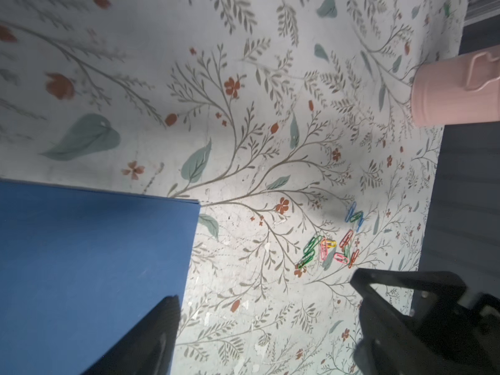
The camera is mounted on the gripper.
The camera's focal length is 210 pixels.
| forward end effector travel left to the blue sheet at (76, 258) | 2.7 cm |
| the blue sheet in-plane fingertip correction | left 10.8 cm / up 0.0 cm |
